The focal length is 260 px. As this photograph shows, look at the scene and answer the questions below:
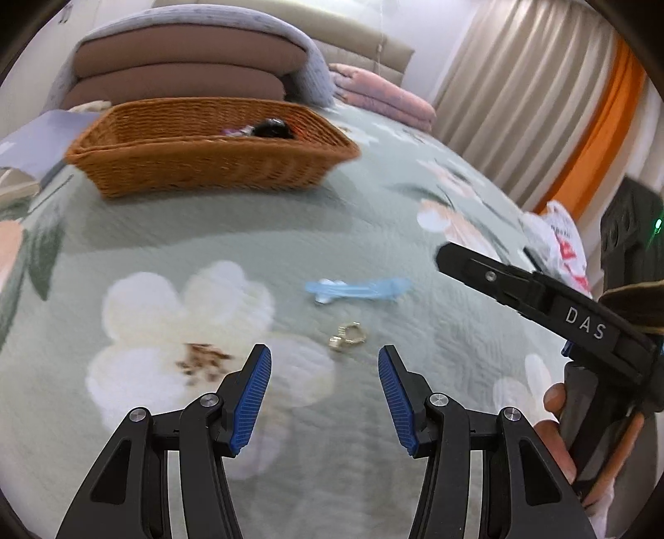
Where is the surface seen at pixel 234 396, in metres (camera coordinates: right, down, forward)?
(-0.031, 0.038, 0.077)

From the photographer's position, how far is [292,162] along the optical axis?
0.712 feet

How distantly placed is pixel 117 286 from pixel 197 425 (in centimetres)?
12.2

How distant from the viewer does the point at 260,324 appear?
0.148m

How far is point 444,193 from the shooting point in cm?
45.7

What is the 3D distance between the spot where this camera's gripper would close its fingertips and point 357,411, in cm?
4.1

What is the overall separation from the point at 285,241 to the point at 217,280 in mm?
66

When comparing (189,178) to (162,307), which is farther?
(189,178)

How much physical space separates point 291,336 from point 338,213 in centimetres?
15.3

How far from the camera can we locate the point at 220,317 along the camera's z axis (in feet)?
0.463

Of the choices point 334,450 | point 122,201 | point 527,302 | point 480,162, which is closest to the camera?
point 527,302

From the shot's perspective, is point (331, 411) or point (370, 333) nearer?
point (331, 411)

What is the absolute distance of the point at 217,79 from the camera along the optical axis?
425mm

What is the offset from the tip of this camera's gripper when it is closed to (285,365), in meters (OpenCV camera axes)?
(-0.023, 0.011, 0.006)

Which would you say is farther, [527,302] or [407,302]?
[407,302]

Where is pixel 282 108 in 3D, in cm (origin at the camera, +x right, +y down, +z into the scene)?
(-6.4, -25.2, 30.4)

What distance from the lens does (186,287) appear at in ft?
0.475

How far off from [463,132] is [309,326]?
2168 millimetres

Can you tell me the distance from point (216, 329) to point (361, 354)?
8.9cm

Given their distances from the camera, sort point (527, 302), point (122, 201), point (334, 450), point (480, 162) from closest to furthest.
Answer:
point (527, 302) → point (334, 450) → point (122, 201) → point (480, 162)

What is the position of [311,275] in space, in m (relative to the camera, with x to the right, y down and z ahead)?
(-0.012, -0.006, 0.188)

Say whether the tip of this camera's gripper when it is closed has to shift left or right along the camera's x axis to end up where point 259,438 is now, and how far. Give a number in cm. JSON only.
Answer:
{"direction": "left", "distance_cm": 3.3}

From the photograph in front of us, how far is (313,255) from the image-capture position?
203 millimetres

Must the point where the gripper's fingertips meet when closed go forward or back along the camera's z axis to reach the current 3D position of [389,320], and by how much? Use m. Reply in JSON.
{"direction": "forward", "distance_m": 0.052}

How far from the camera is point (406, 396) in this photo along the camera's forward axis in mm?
78

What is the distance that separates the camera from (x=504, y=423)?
0.058m

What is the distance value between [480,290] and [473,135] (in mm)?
2069
